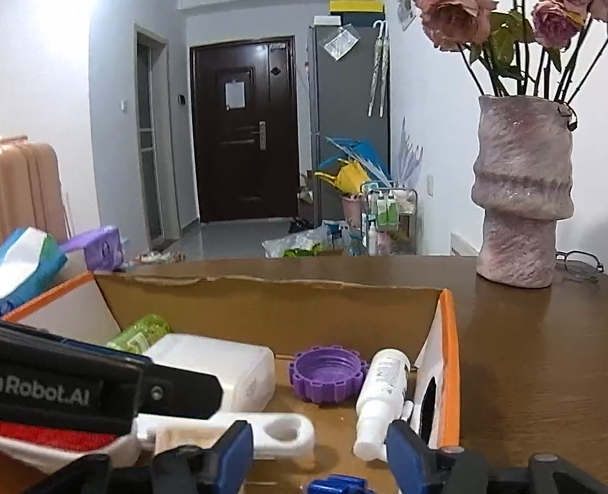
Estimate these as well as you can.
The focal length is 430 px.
The surface at 268,329 and the surface at 602,256: which is further from the camera? Answer in a sentence. Answer: The surface at 602,256 is deeper.
Which one's further back, the surface at 100,23 or the surface at 206,297? Tell me briefly. Answer: Probably the surface at 100,23.
The surface at 132,29 is how far from the camera? Tell me briefly. Answer: 304 centimeters or so.
The surface at 266,60: less than 580 centimeters from camera? Answer: Yes.
Distance of the surface at 126,157 from the lens? Answer in a sentence. Answer: The surface at 126,157 sits about 314 centimeters away.
